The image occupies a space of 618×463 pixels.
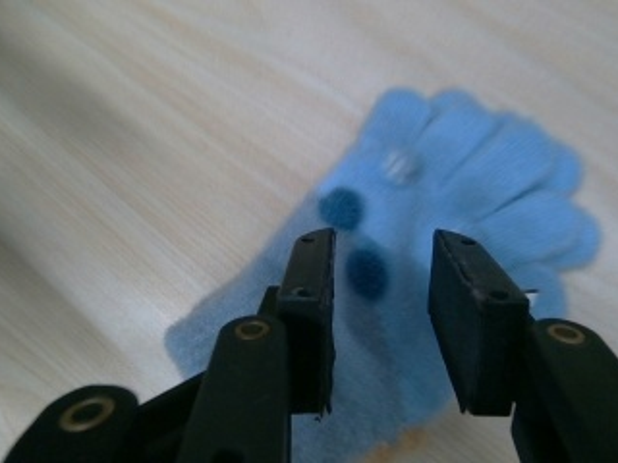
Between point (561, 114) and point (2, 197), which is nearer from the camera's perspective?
point (561, 114)

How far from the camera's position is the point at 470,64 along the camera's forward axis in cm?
15.4

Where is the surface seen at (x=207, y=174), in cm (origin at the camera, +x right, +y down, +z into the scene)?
(-3.8, -2.2, 16.4)

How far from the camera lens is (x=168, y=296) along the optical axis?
156 mm

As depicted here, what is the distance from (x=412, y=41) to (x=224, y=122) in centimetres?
8.0

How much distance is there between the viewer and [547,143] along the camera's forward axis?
0.137 meters

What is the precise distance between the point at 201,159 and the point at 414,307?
0.099m

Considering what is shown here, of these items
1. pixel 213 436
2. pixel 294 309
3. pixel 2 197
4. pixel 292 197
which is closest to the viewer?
pixel 213 436

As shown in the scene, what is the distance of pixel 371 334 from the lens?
12.2cm

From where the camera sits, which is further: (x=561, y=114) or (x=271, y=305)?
(x=561, y=114)

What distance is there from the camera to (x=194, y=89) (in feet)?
0.567

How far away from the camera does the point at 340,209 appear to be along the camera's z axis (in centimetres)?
13.6

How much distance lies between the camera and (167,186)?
16.6 centimetres

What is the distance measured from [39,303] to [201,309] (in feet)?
0.211

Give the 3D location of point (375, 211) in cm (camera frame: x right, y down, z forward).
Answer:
(2.2, -0.7, 13.7)

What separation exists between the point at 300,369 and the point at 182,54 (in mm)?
151

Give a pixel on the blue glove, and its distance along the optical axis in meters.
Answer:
[458, 182], 0.136 meters

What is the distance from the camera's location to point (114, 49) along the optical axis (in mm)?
184
